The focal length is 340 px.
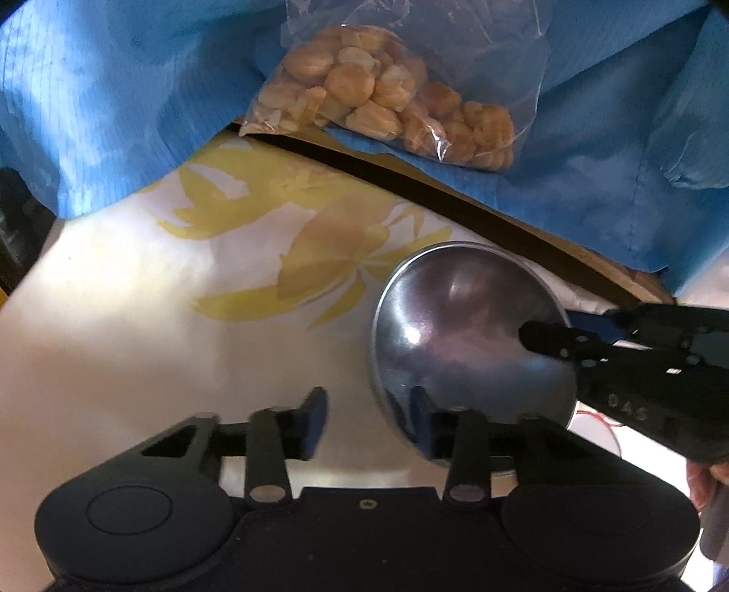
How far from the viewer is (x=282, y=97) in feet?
0.574

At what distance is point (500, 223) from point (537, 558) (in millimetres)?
225

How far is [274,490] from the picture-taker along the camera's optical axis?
0.060m

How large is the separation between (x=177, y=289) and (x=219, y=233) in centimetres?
4.5

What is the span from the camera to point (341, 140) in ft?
0.638

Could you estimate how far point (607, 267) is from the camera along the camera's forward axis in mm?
228

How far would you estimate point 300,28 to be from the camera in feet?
0.545

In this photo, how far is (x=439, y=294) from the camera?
0.174 m

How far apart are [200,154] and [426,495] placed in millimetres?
242

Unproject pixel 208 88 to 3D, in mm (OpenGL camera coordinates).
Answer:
(-116, 161, -186)

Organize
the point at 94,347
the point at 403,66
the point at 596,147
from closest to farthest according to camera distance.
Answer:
1. the point at 94,347
2. the point at 403,66
3. the point at 596,147

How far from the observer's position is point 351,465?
16.8 centimetres

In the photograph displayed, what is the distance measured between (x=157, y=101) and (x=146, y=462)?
0.236 metres

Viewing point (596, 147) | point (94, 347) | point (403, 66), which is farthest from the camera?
point (596, 147)

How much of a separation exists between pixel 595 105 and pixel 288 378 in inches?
12.26

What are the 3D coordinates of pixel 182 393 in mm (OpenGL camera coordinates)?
(-100, -42, -159)

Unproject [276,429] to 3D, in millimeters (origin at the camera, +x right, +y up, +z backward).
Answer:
(-25, -32, -87)

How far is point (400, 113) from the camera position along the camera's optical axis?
186 mm

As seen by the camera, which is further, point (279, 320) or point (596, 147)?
point (596, 147)

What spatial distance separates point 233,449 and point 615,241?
0.307 meters

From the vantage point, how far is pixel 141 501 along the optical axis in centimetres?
4.8

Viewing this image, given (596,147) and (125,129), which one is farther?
(596,147)

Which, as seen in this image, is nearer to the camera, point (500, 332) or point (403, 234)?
point (500, 332)
